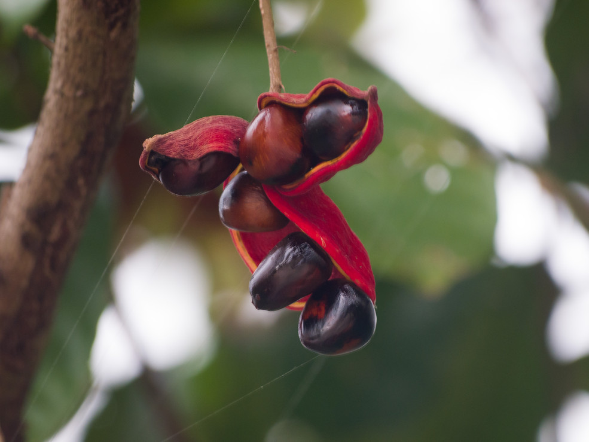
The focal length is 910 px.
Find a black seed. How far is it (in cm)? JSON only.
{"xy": [289, 272], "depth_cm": 21.1}
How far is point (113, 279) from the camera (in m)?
0.311
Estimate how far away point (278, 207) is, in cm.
21.7
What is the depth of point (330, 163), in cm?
20.5
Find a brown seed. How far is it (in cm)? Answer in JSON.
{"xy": [192, 172], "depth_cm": 21.2}
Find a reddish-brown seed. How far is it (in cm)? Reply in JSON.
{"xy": [274, 146], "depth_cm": 20.2}
